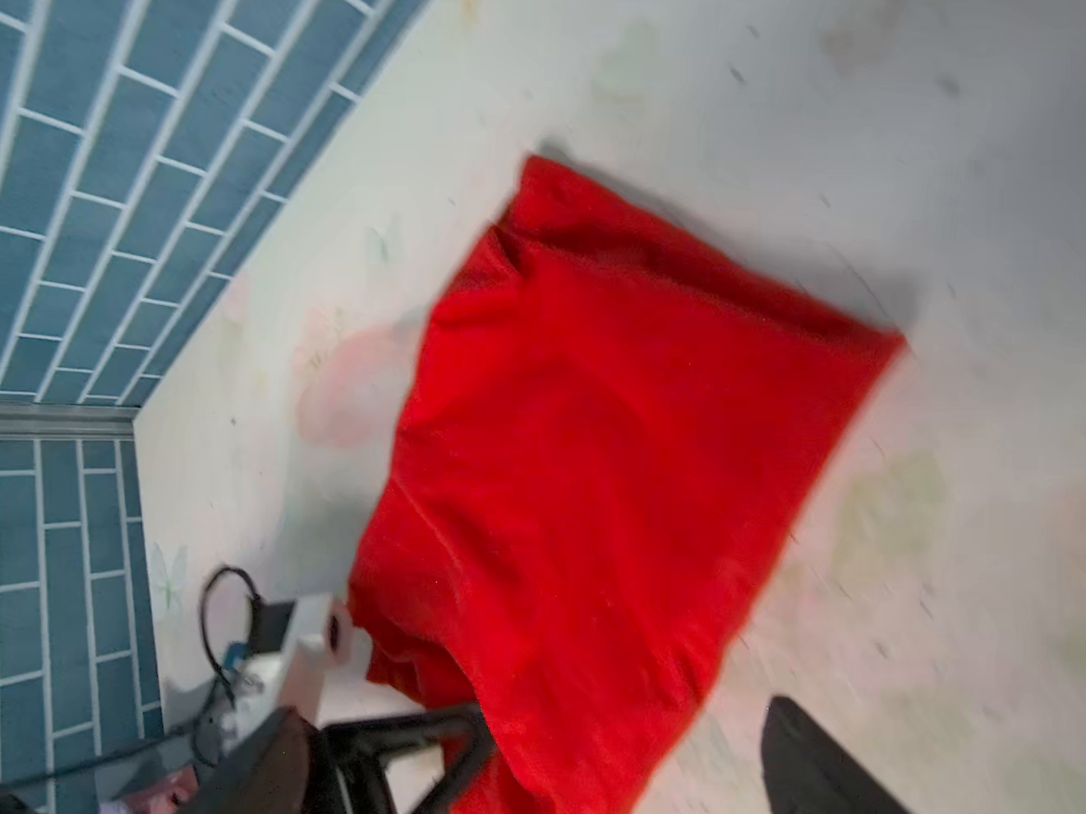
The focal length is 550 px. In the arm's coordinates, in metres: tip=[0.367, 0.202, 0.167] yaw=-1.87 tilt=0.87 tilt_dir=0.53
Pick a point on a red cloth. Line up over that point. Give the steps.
Red cloth: pixel (595, 451)
Spot straight below the gripper: (791, 573)
Gap right in the picture ≈ -0.079 m
Gap up in the picture ≈ 0.043 m
Picture right, in the arm's axes = (cos(yaw), sin(yaw)) = (cos(-1.87), sin(-1.87)) = (-0.295, -0.956)
Picture up, in the arm's axes = (-sin(yaw), cos(yaw)) = (0.956, -0.295)
Move = gap right × picture right + gap up × picture up = -0.079 × (-0.295, -0.956) + 0.043 × (0.956, -0.295) = (0.064, 0.063) m
Goal = tip + move = (0.367, 0.202) + (0.064, 0.063) = (0.431, 0.265) m
Length of the move = √(0.064² + 0.063²) = 0.090 m
Already lined up (within 0.02 m)? 0.090 ≥ 0.02, so no
